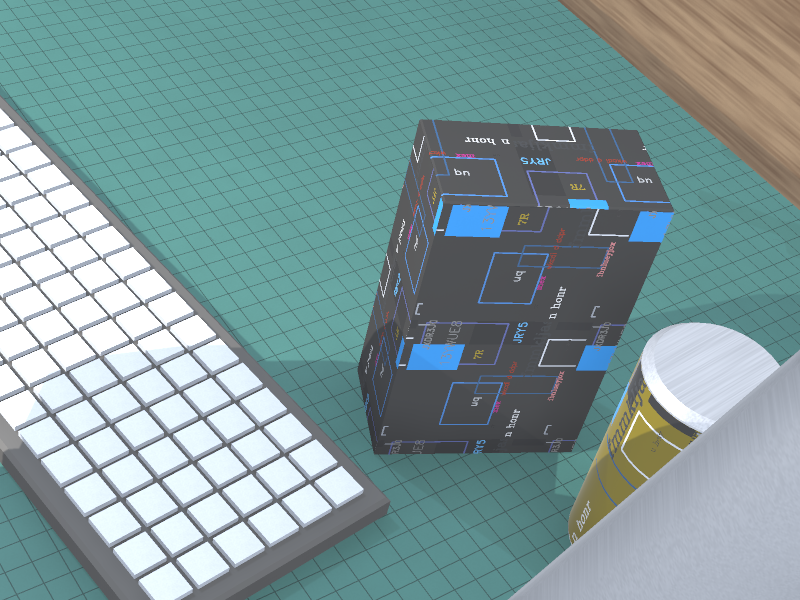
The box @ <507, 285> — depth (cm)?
approximately 60.1 centimeters
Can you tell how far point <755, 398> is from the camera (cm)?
approximately 30.9 centimeters
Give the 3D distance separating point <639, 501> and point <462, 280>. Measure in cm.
approximately 26.9 centimeters
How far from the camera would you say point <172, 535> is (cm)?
approximately 59.5 centimeters
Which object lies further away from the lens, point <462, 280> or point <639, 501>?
point <462, 280>
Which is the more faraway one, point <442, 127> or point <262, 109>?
point <262, 109>
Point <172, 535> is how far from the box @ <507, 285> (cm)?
approximately 18.0 centimeters
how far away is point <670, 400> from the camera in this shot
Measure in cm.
approximately 56.3 centimeters
